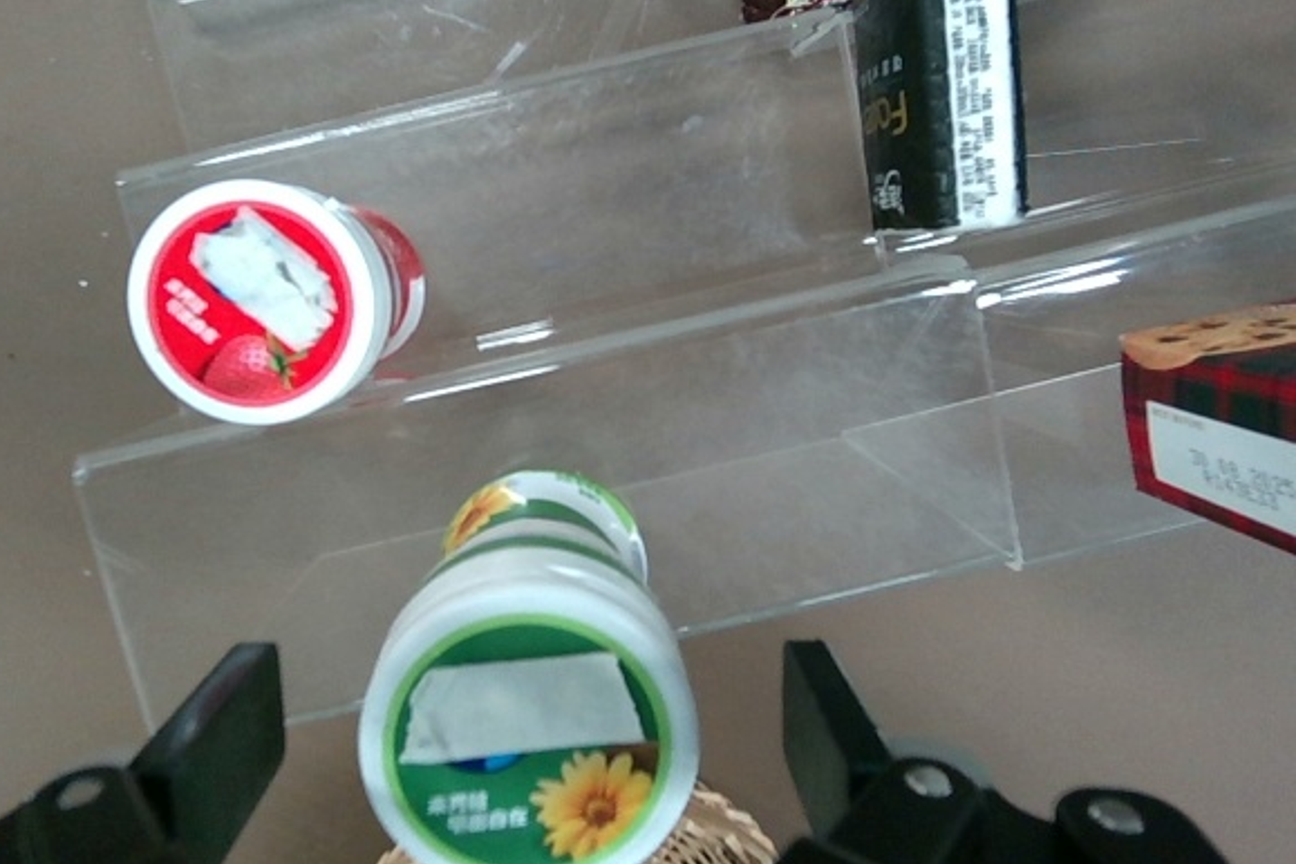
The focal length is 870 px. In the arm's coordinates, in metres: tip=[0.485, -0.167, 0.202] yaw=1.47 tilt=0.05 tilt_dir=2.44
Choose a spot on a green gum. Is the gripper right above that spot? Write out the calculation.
Green gum: at (529, 721)
Where the gripper would land: (535, 651)
Gap right in the image ≈ -0.001 m
Gap up in the image ≈ -0.001 m
Image right, in the arm's axes = (cos(yaw), sin(yaw)) = (cos(1.47), sin(1.47)) = (0.101, 0.995)
Image up, in the arm's axes = (-sin(yaw), cos(yaw)) = (-0.995, 0.101)
Move = gap right * image right + gap up * image up = -0.001 * (0.101, 0.995) + (-0.001) * (-0.995, 0.101) = (0.001, -0.001) m
Goal = tip + move = (0.485, -0.167) + (0.001, -0.001) = (0.486, -0.168) m
Length of the move = sqrt(0.001^2 + (-0.001)^2) = 0.001 m
Lined up (within 0.02 m)? 0.001 < 0.02, so yes
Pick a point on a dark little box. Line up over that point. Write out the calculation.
Dark little box: at (941, 79)
Where the gripper would land: (535, 651)
Gap right in the image ≈ 0.100 m
Gap up in the image ≈ 0.115 m
Image right, in the arm's axes = (cos(yaw), sin(yaw)) = (cos(1.47), sin(1.47)) = (0.101, 0.995)
Image up, in the arm's axes = (-sin(yaw), cos(yaw)) = (-0.995, 0.101)
Move = gap right * image right + gap up * image up = 0.100 * (0.101, 0.995) + 0.115 * (-0.995, 0.101) = (-0.104, 0.111) m
Goal = tip + move = (0.485, -0.167) + (-0.104, 0.111) = (0.381, -0.056) m
Length of the move = sqrt((-0.104)^2 + 0.111^2) = 0.152 m
Lined up before the move (within 0.02 m)? 0.152 >= 0.02, so no
